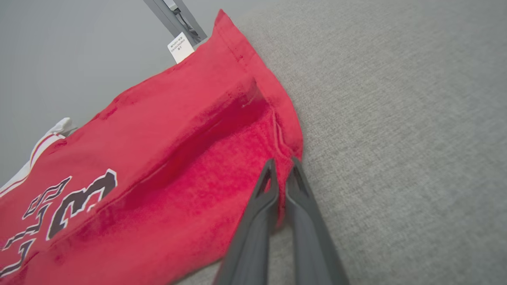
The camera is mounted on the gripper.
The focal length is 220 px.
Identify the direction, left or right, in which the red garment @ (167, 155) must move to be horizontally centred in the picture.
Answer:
Right.
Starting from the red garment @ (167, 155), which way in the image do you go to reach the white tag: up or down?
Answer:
Up.
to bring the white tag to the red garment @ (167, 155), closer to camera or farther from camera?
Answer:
Closer.
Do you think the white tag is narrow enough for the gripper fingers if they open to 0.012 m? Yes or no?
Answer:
No.
